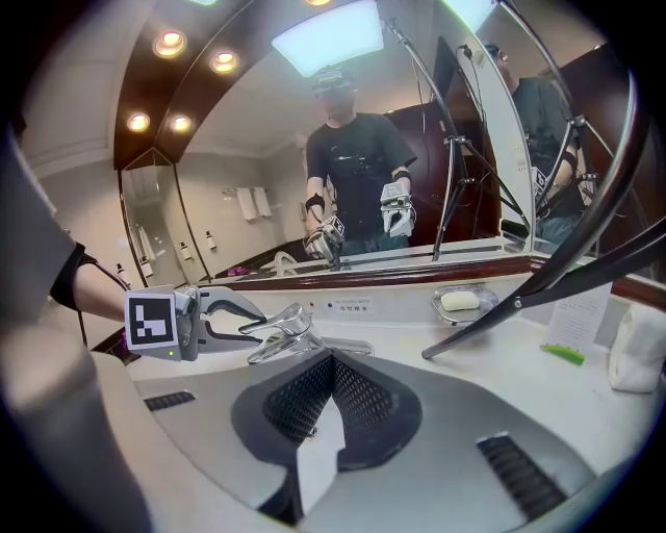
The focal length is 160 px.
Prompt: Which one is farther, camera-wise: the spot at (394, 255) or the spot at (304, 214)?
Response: spot at (304, 214)

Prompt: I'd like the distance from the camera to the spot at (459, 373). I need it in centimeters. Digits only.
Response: 17.3

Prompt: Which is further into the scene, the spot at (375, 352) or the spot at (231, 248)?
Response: spot at (231, 248)

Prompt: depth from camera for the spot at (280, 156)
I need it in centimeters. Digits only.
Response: 166.3

